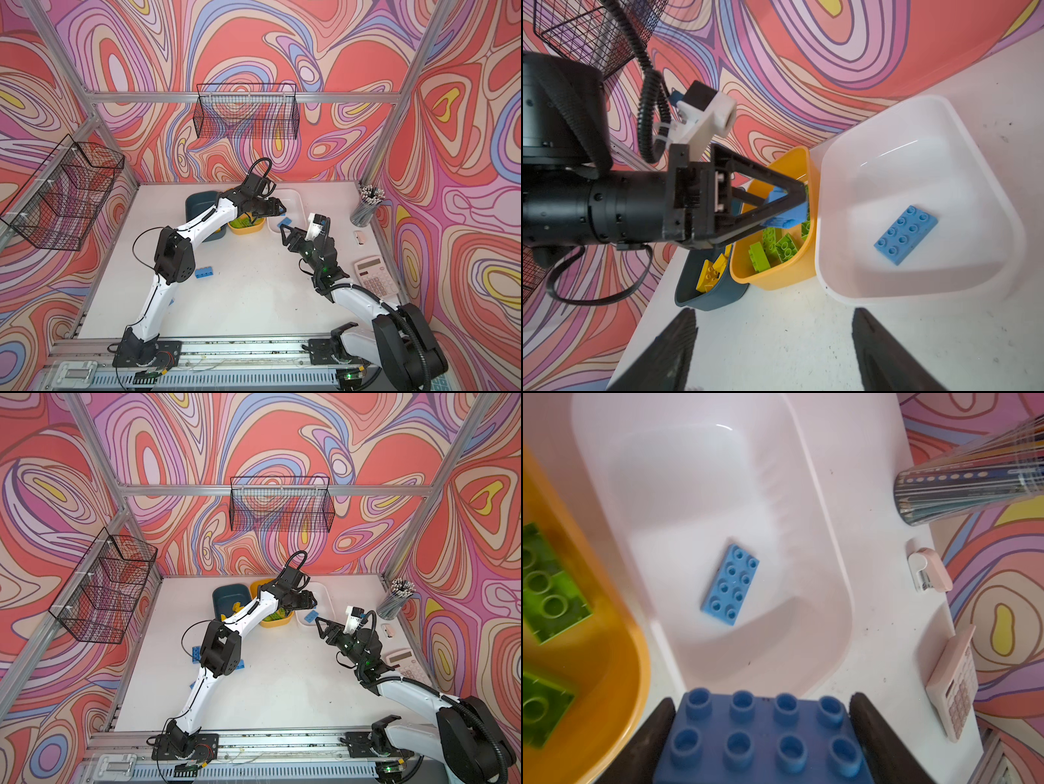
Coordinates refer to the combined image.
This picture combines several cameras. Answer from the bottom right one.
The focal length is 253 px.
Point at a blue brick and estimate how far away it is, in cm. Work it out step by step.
Location: (762, 751)
Endpoints: (665, 744), (860, 744)
Size in pixels = 860 − 665 = 195 px
Actual size ≈ 5.3 cm
Distance = focal length × actual size / size in pixels = 253 × 5.3 / 195 = 6.9 cm
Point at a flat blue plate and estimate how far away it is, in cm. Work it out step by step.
Location: (730, 584)
Endpoints: (716, 618), (747, 551)
Size in pixels = √((747 − 716)² + (618 − 551)²) = 74 px
Actual size ≈ 6.4 cm
Distance = focal length × actual size / size in pixels = 253 × 6.4 / 74 = 21.9 cm
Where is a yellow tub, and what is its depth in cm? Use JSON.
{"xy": [610, 661], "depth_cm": 18.2}
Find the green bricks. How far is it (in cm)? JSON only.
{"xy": [533, 583], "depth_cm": 15.3}
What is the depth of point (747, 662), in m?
0.240
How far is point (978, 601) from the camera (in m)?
0.465
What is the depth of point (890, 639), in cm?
35.6
